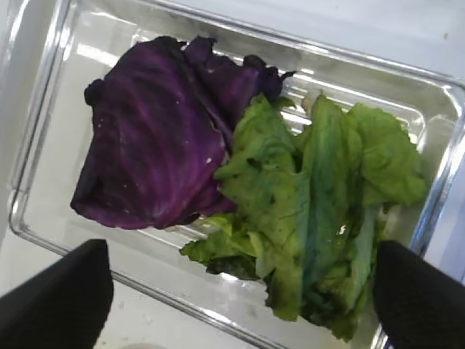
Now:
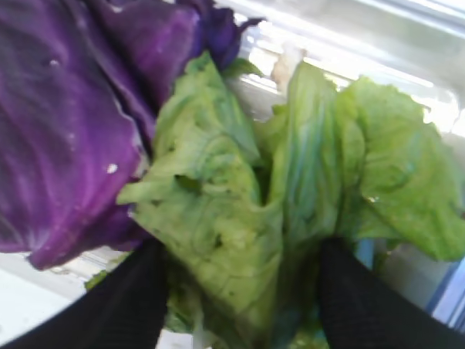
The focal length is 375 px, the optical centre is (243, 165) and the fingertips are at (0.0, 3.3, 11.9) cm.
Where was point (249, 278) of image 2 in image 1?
[290, 216]
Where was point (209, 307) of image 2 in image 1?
[266, 243]
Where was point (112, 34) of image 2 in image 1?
[207, 85]
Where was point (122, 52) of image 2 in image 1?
[213, 95]
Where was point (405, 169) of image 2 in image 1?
[387, 155]
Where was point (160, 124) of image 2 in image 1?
[236, 134]
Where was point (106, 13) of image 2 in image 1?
[204, 73]
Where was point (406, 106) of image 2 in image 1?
[388, 120]
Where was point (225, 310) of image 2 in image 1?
[277, 240]
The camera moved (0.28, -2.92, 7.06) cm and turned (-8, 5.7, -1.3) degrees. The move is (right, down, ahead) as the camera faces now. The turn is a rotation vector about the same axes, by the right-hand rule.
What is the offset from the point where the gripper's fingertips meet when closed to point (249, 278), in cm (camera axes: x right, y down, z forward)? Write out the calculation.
Same point in image 1: (290, 216)
Lens distortion: small
Corrected for the turn = (290, 216) rotated by (8, -5.7, 1.3) degrees = (252, 164)
Disparity in y = 164 - 278 = -114 px
Pixels from centre = 164 - 165 = -1 px
Depth = (focal length · move down - pixels from centre · move ahead) / disparity = (375 · (-2.92) - (-1) · 7.06) / (-114) = (-1095 - (-7.06)) / (-114) = -1087.94 / (-114) = 9.5 cm
Right of the camera = (x - centre x) · depth / focal length = (249 - 243) · 9.5 / 375 = 0.2 cm
Down from the camera = (y - centre y) · depth / focal length = (278 - 165) · 9.5 / 375 = 2.9 cm
From the fingertips = (right, down, depth) - fingertips = (0.2, 2.9, 9.5) - (0.0, 3.3, 11.9) = (0.2, -0.4, -2.4) cm
Between the fingers? maybe
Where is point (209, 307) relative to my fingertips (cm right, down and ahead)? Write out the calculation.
Same point in image 1: (266, 243)
Lens distortion: small
Corrected for the turn = (266, 243) rotated by (8, -5.7, 1.3) degrees = (227, 190)
Disparity in y = 190 - 307 = -117 px
Pixels from centre = 190 - 165 = 25 px
Depth = (focal length · move down - pixels from centre · move ahead) / disparity = (375 · (-2.92) - 25 · 7.06) / (-117) = (-1095 - 176.5) / (-117) = -1271.5 / (-117) = 10.9 cm
Right of the camera = (x - centre x) · depth / focal length = (209 - 243) · 10.9 / 375 = -1.0 cm
Down from the camera = (y - centre y) · depth / focal length = (307 - 165) · 10.9 / 375 = 4.1 cm
From the fingertips = (right, down, depth) - fingertips = (-1.0, 4.1, 10.9) - (0.0, 3.3, 11.9) = (-1.0, 0.8, -1.0) cm
Between the fingers? yes
